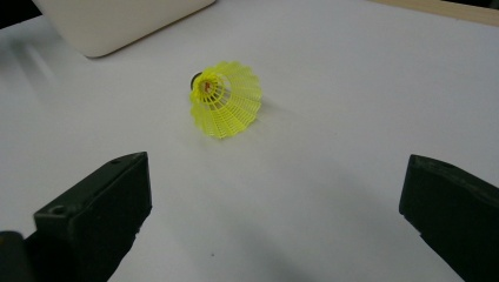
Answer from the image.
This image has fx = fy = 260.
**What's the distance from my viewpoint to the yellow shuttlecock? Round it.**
approx. 25 cm

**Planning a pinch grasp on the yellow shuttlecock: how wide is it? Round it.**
approx. 6 cm

